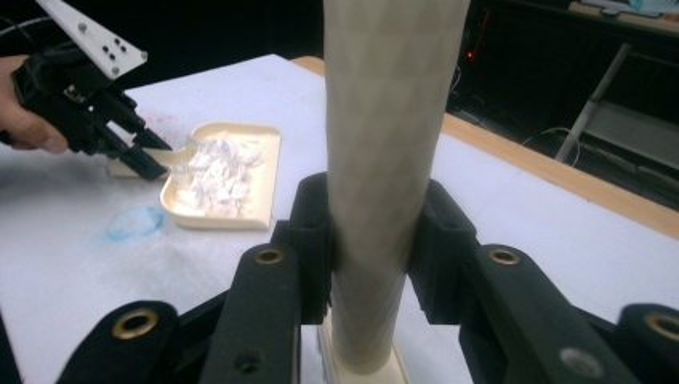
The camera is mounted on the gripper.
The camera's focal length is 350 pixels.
Input: Tell me which of pixel (447, 333) and pixel (543, 258) is more distant from the lens.
[1] pixel (447, 333) [2] pixel (543, 258)
Output: 2
Input: Of pixel (633, 61) and pixel (615, 261), which has the smaller depth?
[1] pixel (615, 261) [2] pixel (633, 61)
Output: 1
Input: Which one is more distant from the lens: pixel (580, 50) or pixel (66, 109)?
[1] pixel (66, 109) [2] pixel (580, 50)
Output: 2
Input: Depth estimate for pixel (586, 360), please.
[1] 29 mm [2] 47 mm
Output: 2
Input: Between pixel (447, 333) and pixel (586, 360), how far is it?
[1] 485 mm [2] 228 mm
Output: 2
